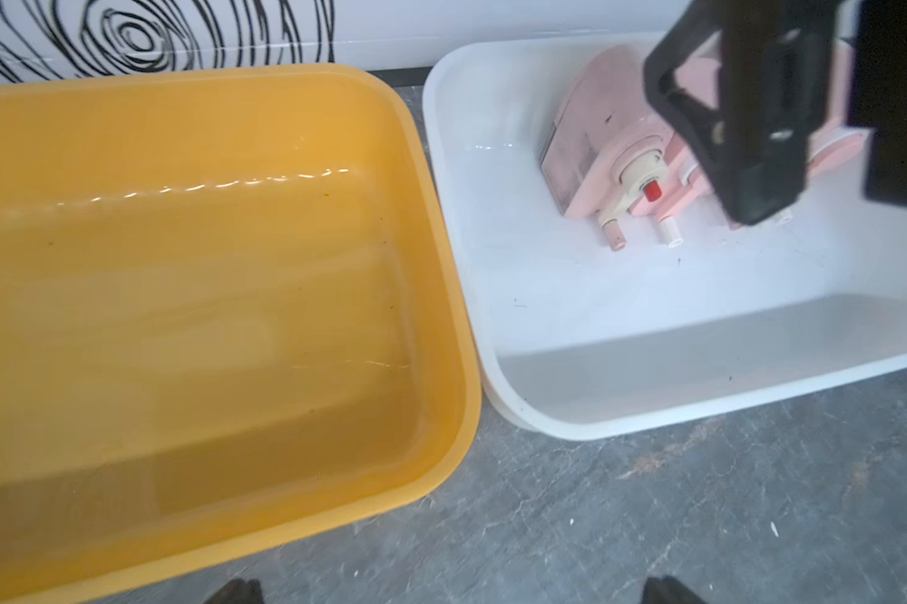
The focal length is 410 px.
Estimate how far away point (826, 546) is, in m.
0.280
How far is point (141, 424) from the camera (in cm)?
24.5
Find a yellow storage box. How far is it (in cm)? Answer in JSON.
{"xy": [134, 298], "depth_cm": 26.4}
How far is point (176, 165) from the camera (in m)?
0.269
